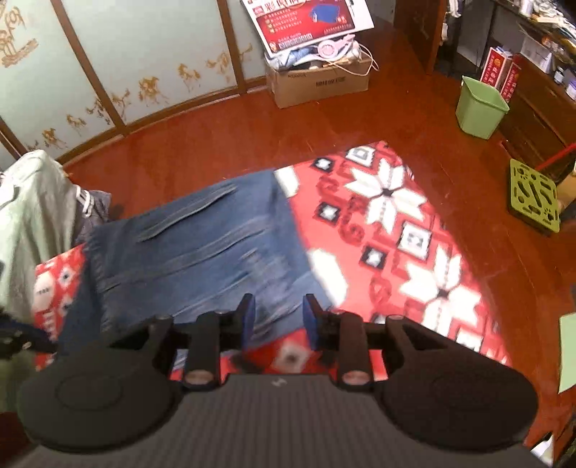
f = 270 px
### Let me know the depth of the red cloth at (389,223). Round it.
From the lens, the red cloth at (389,223) is about 11 inches away.

### Nearer to camera: the green bin at (481,108), or the spot at (462,73)?
From the camera's viewpoint, the closer of the green bin at (481,108) and the spot at (462,73) is the green bin at (481,108).

### which one is more distant the shiny red-brown wood floor at (223,144) or the spot at (282,256)
Ranking the shiny red-brown wood floor at (223,144) and the spot at (282,256) by depth, the farther comes out as the shiny red-brown wood floor at (223,144).

### the camera and the cardboard box at (320,85) less than 100 inches apart?
Yes.

### How far from the green bin at (481,108) is the cardboard box at (320,85)? Round it.
Going straight from the cardboard box at (320,85) to the green bin at (481,108) covers 30 inches.

### what depth is the spot at (427,265) at
Round it.
Seen from the camera, the spot at (427,265) lies at a depth of 10 inches.

